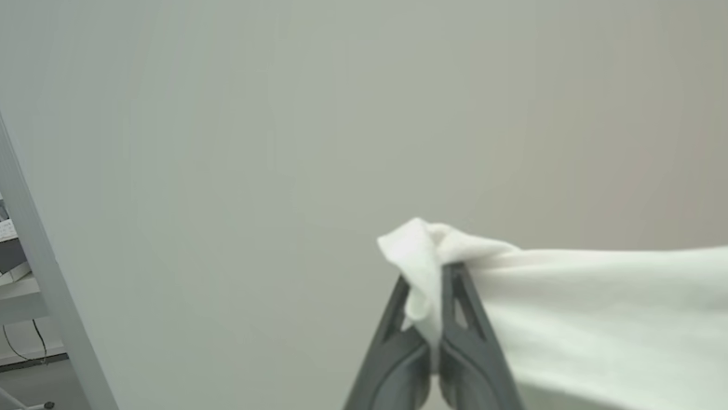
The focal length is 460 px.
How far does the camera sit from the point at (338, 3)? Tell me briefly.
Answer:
It's about 35.8 centimetres away.
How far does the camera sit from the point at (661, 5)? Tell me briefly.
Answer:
It's about 34.8 centimetres away.
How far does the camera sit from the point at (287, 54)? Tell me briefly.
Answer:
It's about 36.8 centimetres away.
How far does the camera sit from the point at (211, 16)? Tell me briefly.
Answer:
It's about 36.3 centimetres away.
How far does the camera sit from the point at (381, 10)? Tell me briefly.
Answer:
It's about 35.7 centimetres away.
